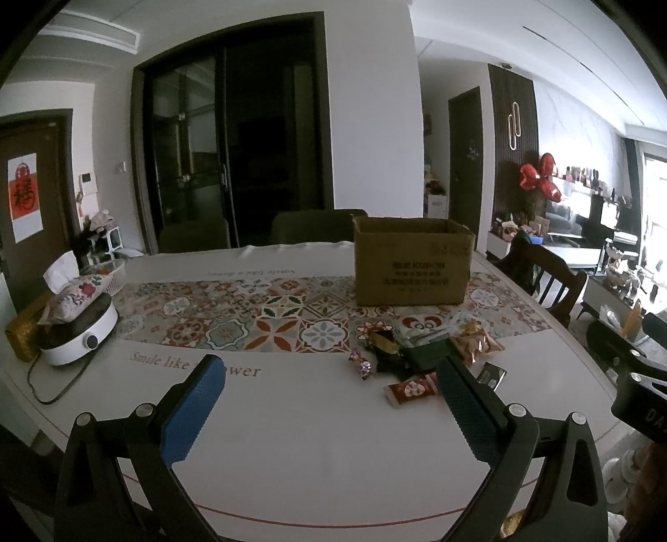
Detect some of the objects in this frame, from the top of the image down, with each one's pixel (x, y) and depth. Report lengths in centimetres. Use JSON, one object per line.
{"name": "red balloon", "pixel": [529, 179], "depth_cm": 193.5}
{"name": "brown wooden chair", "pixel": [335, 225], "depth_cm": 93.5}
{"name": "brown wooden chair", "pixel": [186, 236], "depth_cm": 95.0}
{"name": "brown cardboard box", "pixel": [417, 262], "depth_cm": 45.3}
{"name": "white plastic basket", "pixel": [117, 273], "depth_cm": 62.7}
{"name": "pink wrapped candy", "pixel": [363, 367], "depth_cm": 33.6}
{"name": "small black packet", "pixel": [491, 375], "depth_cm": 29.6}
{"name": "red candy packet", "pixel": [397, 394], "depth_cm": 29.2}

